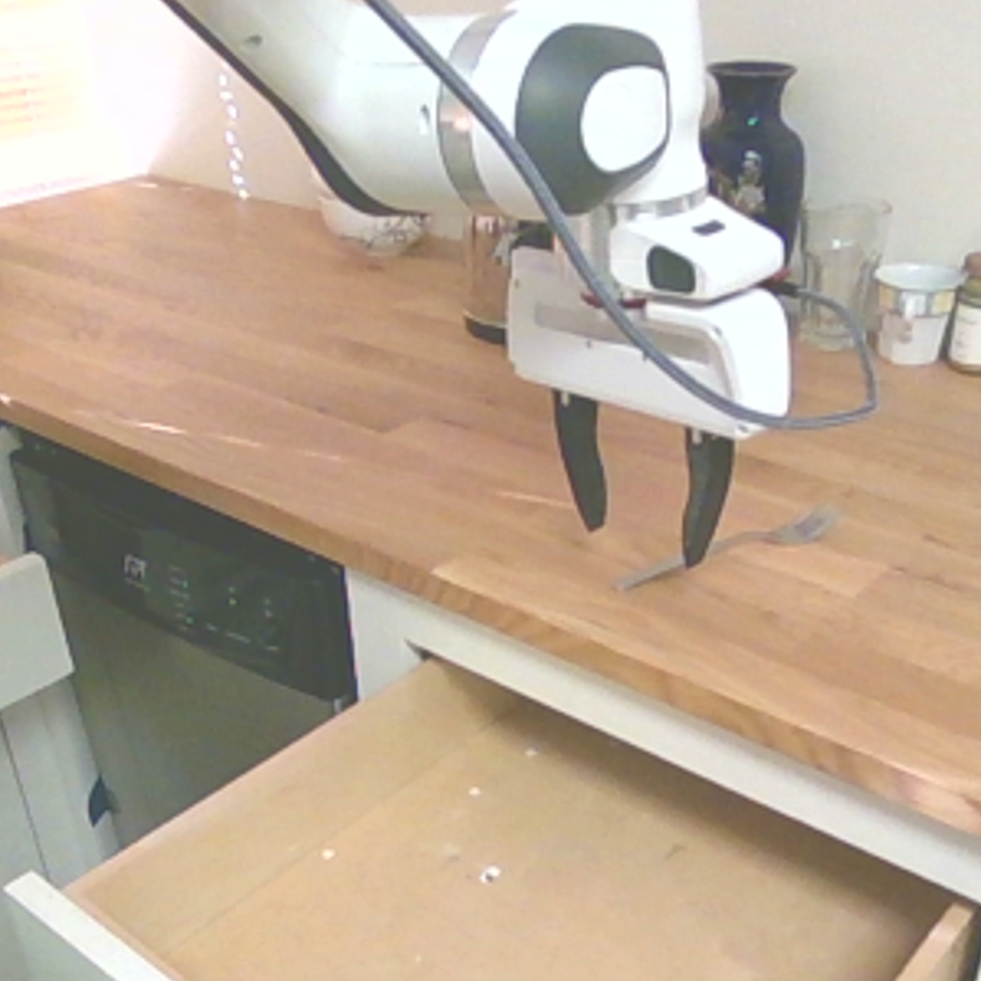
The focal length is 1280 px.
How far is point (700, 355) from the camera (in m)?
0.699
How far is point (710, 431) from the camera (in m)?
0.722
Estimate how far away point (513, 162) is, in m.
0.583
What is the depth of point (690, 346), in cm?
70.1
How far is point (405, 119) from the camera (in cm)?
60.9
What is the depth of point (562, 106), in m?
0.573
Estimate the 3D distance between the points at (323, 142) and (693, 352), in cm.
22.2
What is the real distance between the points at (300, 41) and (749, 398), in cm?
28.2
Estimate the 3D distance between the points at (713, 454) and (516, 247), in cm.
18.5
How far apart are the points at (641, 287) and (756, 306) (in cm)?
6.2
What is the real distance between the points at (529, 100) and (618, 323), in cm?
18.3
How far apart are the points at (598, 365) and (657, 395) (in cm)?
4.7
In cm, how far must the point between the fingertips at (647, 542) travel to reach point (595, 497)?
4.7
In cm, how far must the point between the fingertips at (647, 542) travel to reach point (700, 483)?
8.2
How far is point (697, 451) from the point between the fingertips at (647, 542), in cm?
9.6
